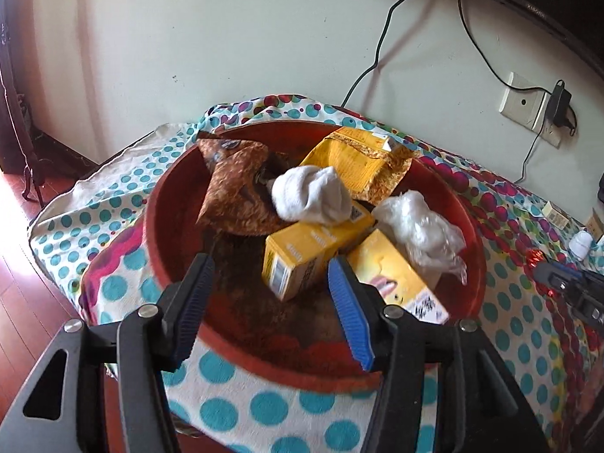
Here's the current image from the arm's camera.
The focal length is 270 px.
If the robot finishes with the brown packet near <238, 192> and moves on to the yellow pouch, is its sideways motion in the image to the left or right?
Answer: right
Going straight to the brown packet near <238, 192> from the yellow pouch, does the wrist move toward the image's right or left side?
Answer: left
